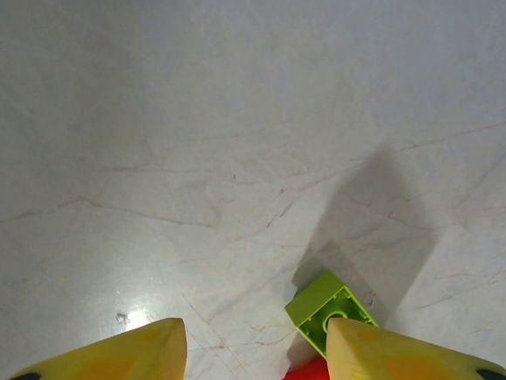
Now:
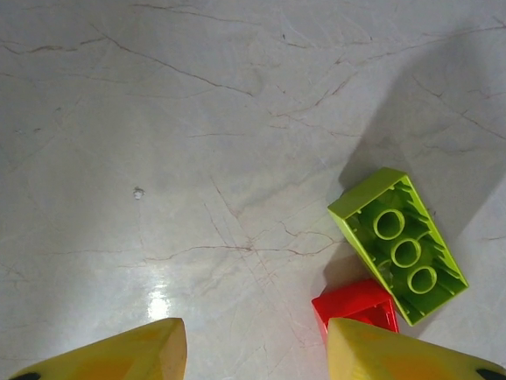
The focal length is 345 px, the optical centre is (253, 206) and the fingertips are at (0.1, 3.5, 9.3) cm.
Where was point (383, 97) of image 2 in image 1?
[323, 212]
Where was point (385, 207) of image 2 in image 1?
[331, 311]
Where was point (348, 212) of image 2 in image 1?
[301, 319]
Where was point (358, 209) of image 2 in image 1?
[308, 317]
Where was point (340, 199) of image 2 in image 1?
[294, 300]
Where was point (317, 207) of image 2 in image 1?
[276, 305]
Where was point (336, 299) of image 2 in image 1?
out of view
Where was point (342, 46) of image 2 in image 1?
[284, 178]
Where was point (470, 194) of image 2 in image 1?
[402, 276]
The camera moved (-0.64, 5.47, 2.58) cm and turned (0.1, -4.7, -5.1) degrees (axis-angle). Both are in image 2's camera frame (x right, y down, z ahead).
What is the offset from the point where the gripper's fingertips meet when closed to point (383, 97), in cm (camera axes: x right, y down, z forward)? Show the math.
Match in image 1: (323, 212)
Lens distortion: small
Without the rotation = (323, 212) rotated by (-0.1, 4.7, 5.1) degrees = (352, 220)
Shift in y = 220 - 97 = 123 px
Pixels from centre = 220 - 206 = 14 px
Depth = (focal length * move down - pixels from centre * move ahead) / shift = (345 * 5.47 - 14 * 2.58) / 123 = (1887.15 - 36.12) / 123 = 1851.03 / 123 = 15.0 cm
Right of the camera = (x - centre x) * depth / focal length = (383 - 253) * 15.0 / 345 = 5.7 cm
Down from the camera = (y - centre y) * depth / focal length = (97 - 206) * 15.0 / 345 = -4.7 cm
Offset = (right, down, depth) - fingertips = (5.7, -4.7, 15.0) - (0.1, 3.5, 9.3) = (5.6, -8.2, 5.7) cm
Between the fingers? no
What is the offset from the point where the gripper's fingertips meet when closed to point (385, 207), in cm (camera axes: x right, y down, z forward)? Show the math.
Match in image 1: (331, 311)
Lens distortion: small
Without the rotation = (331, 311) rotated by (-0.1, 4.7, 5.1) degrees = (351, 322)
Shift in y = 322 - 207 = 115 px
Pixels from centre = 322 - 206 = 116 px
Depth = (focal length * move down - pixels from centre * move ahead) / shift = (345 * 5.47 - 116 * 2.58) / 115 = (1887.15 - 299.28) / 115 = 1587.87 / 115 = 13.8 cm
Right of the camera = (x - centre x) * depth / focal length = (385 - 253) * 13.8 / 345 = 5.3 cm
Down from the camera = (y - centre y) * depth / focal length = (207 - 206) * 13.8 / 345 = 0.0 cm
Offset = (right, down, depth) - fingertips = (5.3, 0.0, 13.8) - (0.1, 3.5, 9.3) = (5.2, -3.5, 4.5) cm
Between the fingers? no
